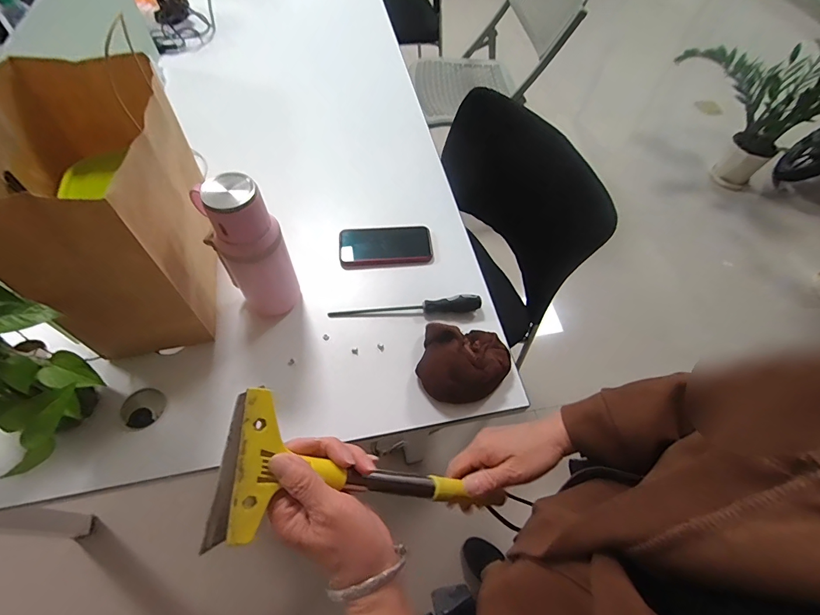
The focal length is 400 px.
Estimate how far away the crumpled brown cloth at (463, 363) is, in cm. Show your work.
Opposite edges: (416, 364), (511, 364)
Actual span across the line of sight ≈ 13.4 cm
Span in the image = 511 - 416 = 95 px
Depth = focal length · actual span / span in the image = 400 · 13.4 / 95 = 56.4 cm
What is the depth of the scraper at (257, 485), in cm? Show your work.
Opposite edges: (199, 552), (466, 494)
Actual span across the line of sight ≈ 22.2 cm
Span in the image = √((466 - 199)² + (552 - 494)²) = 273 px
Depth = focal length · actual span / span in the image = 400 · 22.2 / 273 = 32.5 cm
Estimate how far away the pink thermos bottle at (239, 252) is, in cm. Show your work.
Opposite edges: (211, 177), (286, 314)
Actual span across the line of sight ≈ 21.1 cm
Span in the image = √((286 - 211)² + (314 - 177)²) = 156 px
Depth = focal length · actual span / span in the image = 400 · 21.1 / 156 = 54.1 cm
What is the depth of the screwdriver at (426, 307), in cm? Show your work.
Opposite edges: (328, 313), (480, 308)
Actual span across the line of sight ≈ 23.8 cm
Span in the image = √((480 - 328)² + (313 - 308)²) = 152 px
Depth = focal length · actual span / span in the image = 400 · 23.8 / 152 = 62.6 cm
